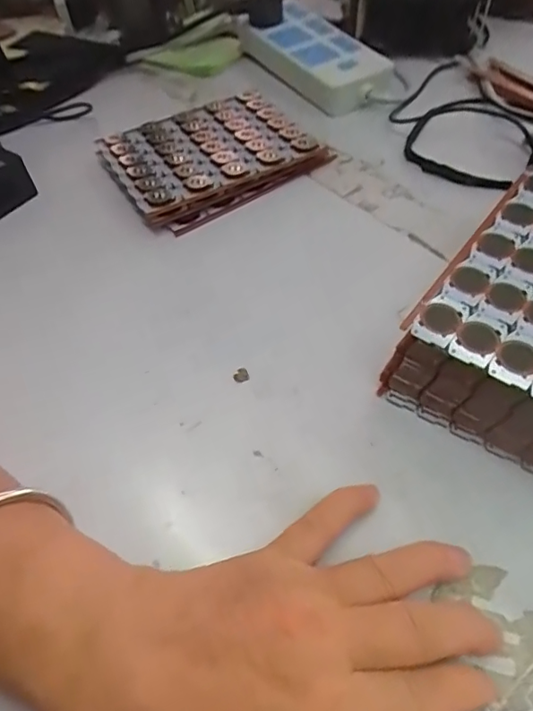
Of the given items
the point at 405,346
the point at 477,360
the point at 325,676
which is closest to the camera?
the point at 325,676

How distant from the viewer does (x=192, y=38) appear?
1.683 ft

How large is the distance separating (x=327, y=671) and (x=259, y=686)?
0.87 inches

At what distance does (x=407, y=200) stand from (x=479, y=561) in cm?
25.4

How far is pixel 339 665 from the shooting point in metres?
0.169

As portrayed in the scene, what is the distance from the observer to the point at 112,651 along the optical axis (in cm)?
16.6

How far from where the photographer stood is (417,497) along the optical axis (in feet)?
0.819

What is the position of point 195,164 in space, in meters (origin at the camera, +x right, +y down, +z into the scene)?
(-0.053, -0.143, 0.386)

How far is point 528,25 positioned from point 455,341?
48.8 centimetres

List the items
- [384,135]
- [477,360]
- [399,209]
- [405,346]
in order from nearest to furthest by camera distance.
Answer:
[477,360] < [405,346] < [399,209] < [384,135]

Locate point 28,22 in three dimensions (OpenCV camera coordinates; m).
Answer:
(-0.254, -0.355, 0.549)

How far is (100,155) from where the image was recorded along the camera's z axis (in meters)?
0.415

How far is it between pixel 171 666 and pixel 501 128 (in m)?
0.437

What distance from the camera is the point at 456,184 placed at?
385mm

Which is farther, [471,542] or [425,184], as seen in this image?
[425,184]

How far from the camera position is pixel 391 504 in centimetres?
24.7

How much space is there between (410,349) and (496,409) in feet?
0.156

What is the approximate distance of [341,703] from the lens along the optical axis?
0.164 m

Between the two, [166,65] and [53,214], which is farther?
[166,65]

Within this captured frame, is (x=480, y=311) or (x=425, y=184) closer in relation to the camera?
(x=480, y=311)

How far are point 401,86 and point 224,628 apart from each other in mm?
451

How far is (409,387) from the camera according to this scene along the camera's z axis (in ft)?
0.886

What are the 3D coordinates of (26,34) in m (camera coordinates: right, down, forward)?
(-0.256, -0.343, 0.548)
